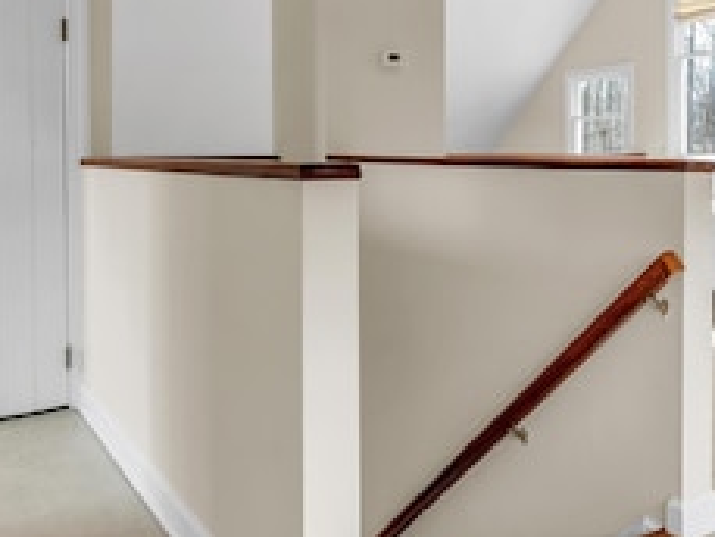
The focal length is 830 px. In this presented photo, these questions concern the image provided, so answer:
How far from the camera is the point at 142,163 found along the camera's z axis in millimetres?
2921

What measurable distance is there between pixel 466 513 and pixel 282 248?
1548 millimetres

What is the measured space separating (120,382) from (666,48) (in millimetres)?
5962

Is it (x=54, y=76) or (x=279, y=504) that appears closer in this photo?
(x=279, y=504)

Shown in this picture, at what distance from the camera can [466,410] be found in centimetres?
283

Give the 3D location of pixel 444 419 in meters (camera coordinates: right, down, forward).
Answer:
(0.32, 0.49, 2.85)

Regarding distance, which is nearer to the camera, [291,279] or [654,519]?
[291,279]

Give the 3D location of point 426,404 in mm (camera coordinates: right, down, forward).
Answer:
(254, 435, 2836)

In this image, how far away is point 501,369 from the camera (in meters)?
2.79

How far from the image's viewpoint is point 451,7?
6966mm

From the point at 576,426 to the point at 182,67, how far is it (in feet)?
12.9

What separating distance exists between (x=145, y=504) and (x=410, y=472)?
83cm

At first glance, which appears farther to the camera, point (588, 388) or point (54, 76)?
point (54, 76)

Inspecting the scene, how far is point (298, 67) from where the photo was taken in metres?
4.54

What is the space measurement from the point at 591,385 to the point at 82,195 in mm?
2283

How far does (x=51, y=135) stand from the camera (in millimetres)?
3709

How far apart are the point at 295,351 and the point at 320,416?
0.47ft

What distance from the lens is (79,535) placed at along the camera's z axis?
274 centimetres

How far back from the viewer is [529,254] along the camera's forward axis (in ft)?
8.76

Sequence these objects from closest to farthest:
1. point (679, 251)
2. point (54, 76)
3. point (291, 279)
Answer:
point (291, 279)
point (679, 251)
point (54, 76)

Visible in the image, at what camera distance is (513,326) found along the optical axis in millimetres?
2738

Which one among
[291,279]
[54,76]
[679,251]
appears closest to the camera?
[291,279]

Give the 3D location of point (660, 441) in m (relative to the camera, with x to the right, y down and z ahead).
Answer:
(0.94, 0.53, 2.51)
